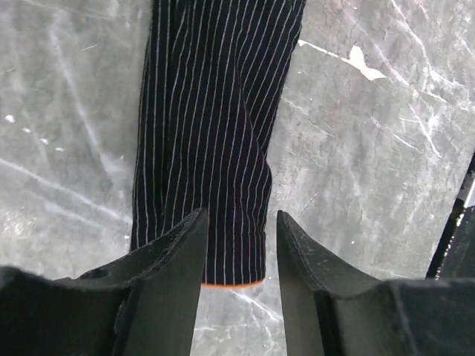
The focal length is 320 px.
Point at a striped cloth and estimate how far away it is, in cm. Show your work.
Pixel: (222, 42)
Edges: (139, 125), (268, 143)
Size in pixels = √((268 − 139)² + (143 − 125)²) = 130 px
Actual size ≈ 8.2 cm
Depth = focal length × actual size ÷ size in pixels = 320 × 8.2 ÷ 130 = 20.2 cm
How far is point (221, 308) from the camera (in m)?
0.235
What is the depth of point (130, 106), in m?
0.195
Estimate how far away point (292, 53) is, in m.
0.211
